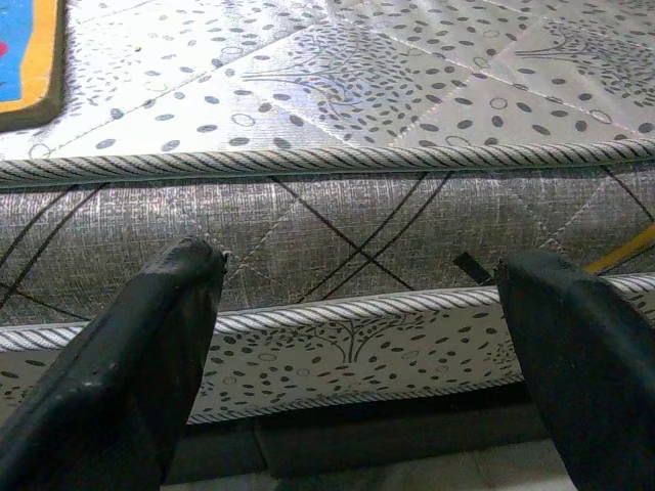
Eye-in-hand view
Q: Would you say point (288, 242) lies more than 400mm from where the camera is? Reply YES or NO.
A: NO
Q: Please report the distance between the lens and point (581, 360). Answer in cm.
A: 6.9cm
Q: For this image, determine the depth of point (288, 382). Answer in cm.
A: 26.0cm
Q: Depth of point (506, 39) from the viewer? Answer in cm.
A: 26.7cm
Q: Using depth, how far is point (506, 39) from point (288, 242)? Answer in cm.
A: 20.5cm
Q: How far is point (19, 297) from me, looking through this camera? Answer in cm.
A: 17.4cm
